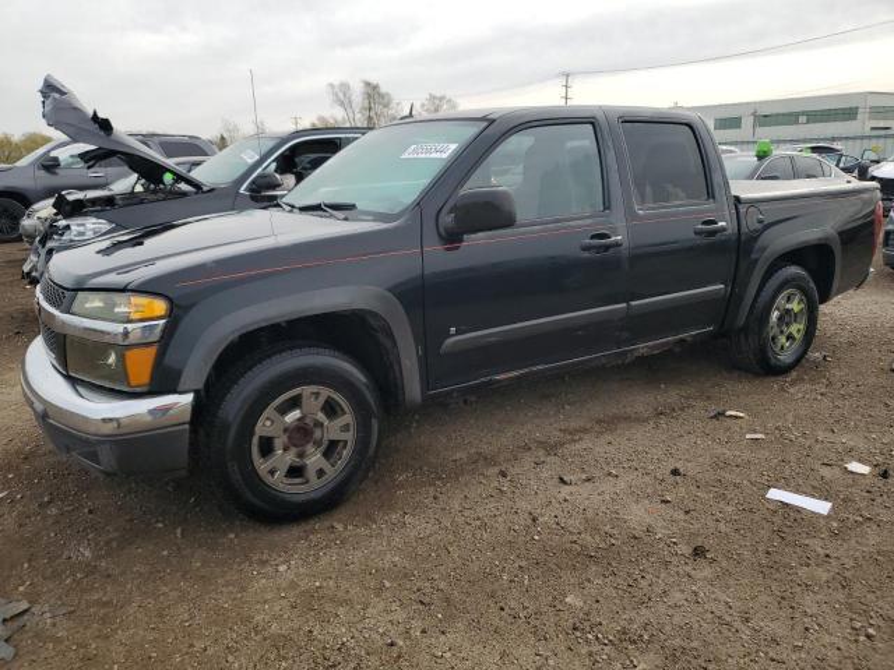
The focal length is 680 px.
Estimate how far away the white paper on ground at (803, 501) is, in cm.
323.2
